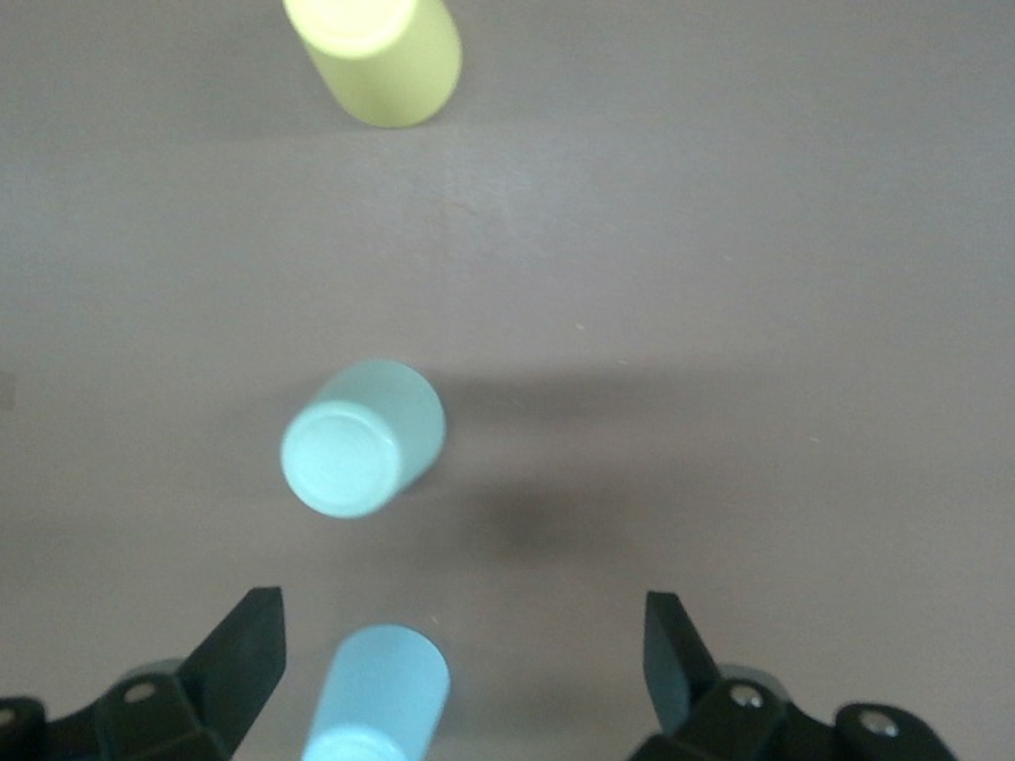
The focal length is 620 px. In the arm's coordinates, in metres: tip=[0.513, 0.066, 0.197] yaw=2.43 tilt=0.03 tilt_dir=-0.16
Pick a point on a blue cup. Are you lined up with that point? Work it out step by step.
Blue cup: at (389, 680)
Where the gripper would land: (499, 438)
Gap right in the image ~ -0.062 m
Gap up in the image ~ -0.130 m
Image right, in the arm's axes = (cos(yaw), sin(yaw)) = (cos(2.43), sin(2.43)) = (-0.757, 0.653)
Image up, in the arm's axes = (-sin(yaw), cos(yaw)) = (-0.653, -0.757)
Move = gap right * image right + gap up * image up = -0.062 * (-0.757, 0.653) + (-0.130) * (-0.653, -0.757) = (0.132, 0.058) m
New position = tip + move = (0.513, 0.066) + (0.132, 0.058) = (0.645, 0.124) m
Length of the move = sqrt(0.132**2 + 0.058**2) = 0.144 m
Lined up (within 0.02 m)? 0.144 >= 0.02, so no
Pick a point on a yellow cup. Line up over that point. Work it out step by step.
Yellow cup: at (386, 56)
Where the gripper would land: (499, 438)
Gap right in the image ~ -0.043 m
Gap up in the image ~ 0.186 m
Image right, in the arm's axes = (cos(yaw), sin(yaw)) = (cos(2.43), sin(2.43)) = (-0.757, 0.653)
Image up, in the arm's axes = (-sin(yaw), cos(yaw)) = (-0.653, -0.757)
Move = gap right * image right + gap up * image up = -0.043 * (-0.757, 0.653) + 0.186 * (-0.653, -0.757) = (-0.089, -0.169) m
New position = tip + move = (0.513, 0.066) + (-0.089, -0.169) = (0.424, -0.103) m
Length of the move = sqrt((-0.089)**2 + (-0.169)**2) = 0.191 m
Lined up before moving (within 0.02 m)? 0.191 >= 0.02, so no
